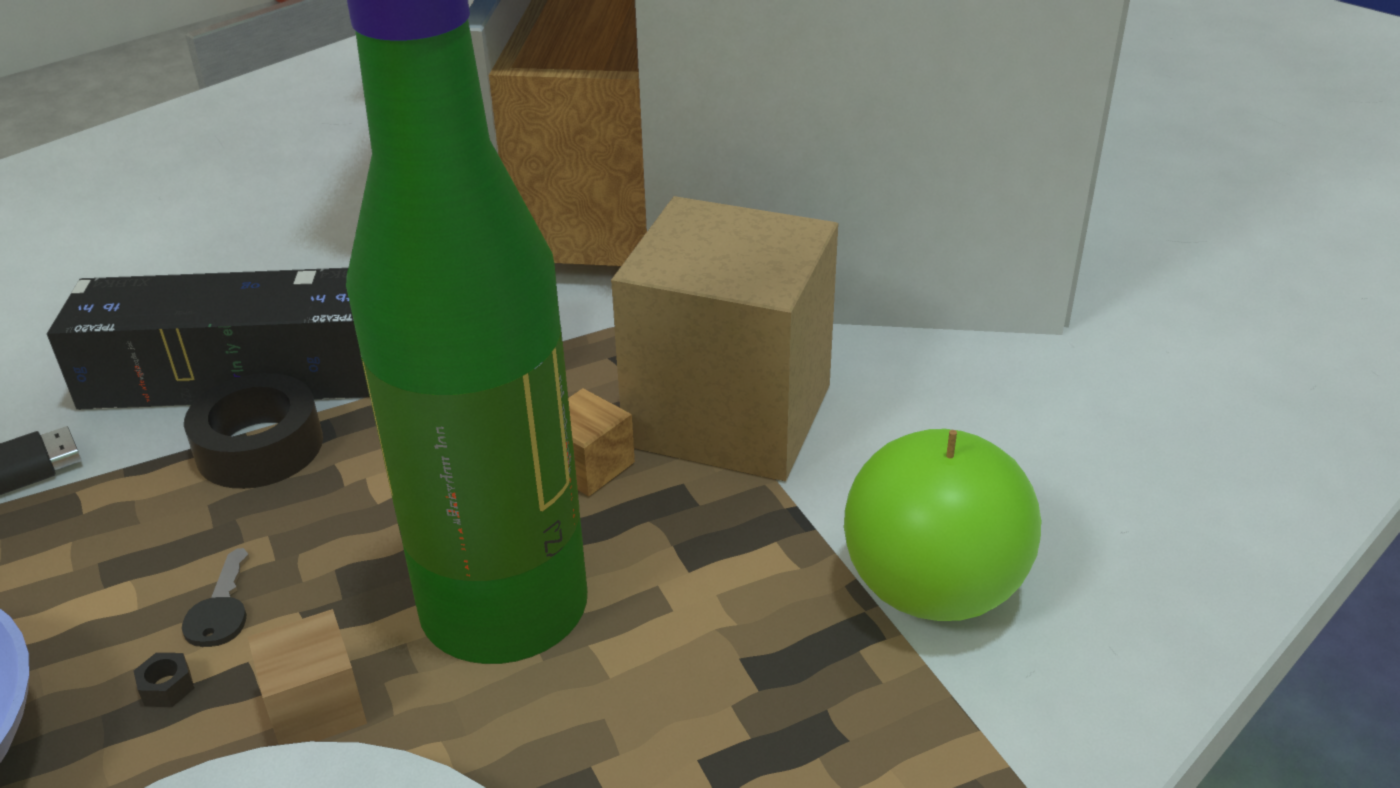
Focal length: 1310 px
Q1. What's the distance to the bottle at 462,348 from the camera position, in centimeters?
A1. Approx. 36.3 centimeters.

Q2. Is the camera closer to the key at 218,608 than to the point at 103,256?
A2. Yes.

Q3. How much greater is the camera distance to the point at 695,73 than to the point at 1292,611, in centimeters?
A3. Approx. 7.6 centimeters.

